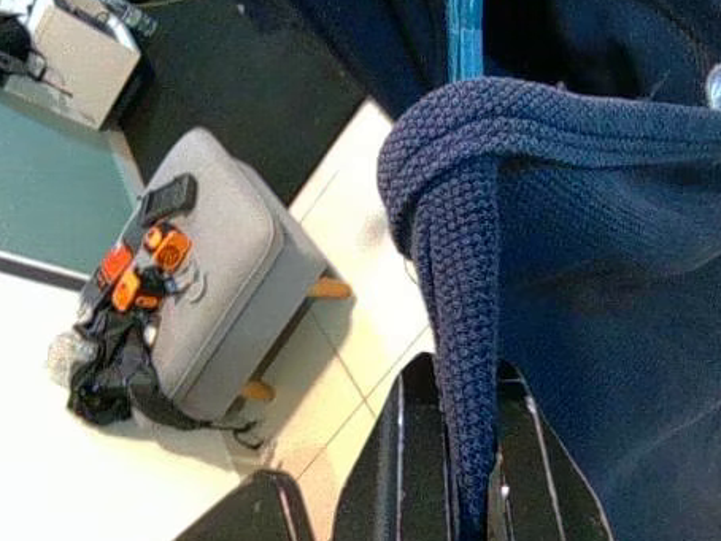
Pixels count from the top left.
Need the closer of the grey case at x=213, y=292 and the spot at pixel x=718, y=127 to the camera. the spot at pixel x=718, y=127
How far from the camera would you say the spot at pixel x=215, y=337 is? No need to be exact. 1.22 meters
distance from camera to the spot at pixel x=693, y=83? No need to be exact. 0.15 meters
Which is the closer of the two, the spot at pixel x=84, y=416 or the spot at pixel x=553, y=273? the spot at pixel x=553, y=273
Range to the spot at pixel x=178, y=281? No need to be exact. 1.27 meters
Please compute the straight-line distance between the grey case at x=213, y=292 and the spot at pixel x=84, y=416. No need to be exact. 0.36 meters
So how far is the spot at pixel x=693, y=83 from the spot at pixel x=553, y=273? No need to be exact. 0.08 meters
